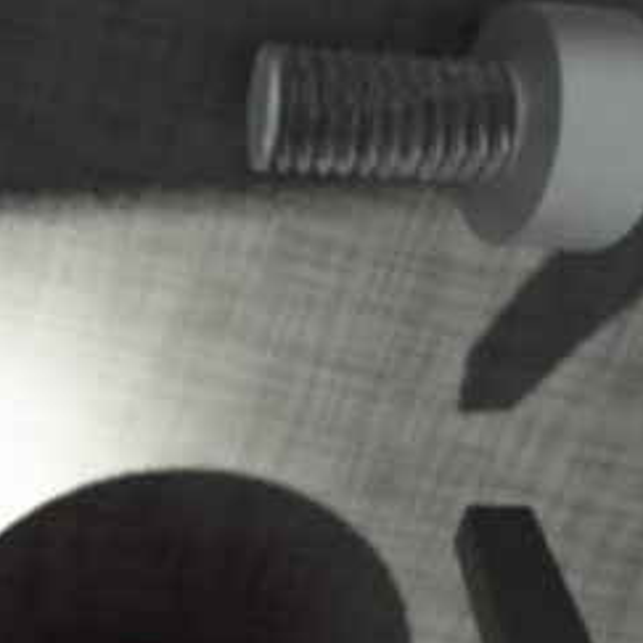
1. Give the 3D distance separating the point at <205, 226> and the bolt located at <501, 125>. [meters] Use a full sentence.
Measured in 3D, the distance from the point at <205, 226> to the bolt located at <501, 125> is 0.044 m.
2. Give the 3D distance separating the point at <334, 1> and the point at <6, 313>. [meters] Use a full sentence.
Measured in 3D, the distance from the point at <334, 1> to the point at <6, 313> is 0.064 m.
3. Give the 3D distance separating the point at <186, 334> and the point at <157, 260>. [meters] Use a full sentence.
Measured in 3D, the distance from the point at <186, 334> to the point at <157, 260> is 0.013 m.
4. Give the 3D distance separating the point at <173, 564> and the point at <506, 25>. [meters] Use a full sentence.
Measured in 3D, the distance from the point at <173, 564> to the point at <506, 25> is 0.098 m.
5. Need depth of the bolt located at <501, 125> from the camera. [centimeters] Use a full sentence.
The camera is separated from the bolt located at <501, 125> by 10.8 cm.
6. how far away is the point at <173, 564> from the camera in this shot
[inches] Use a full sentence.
The range from the camera to the point at <173, 564> is 5.9 in.
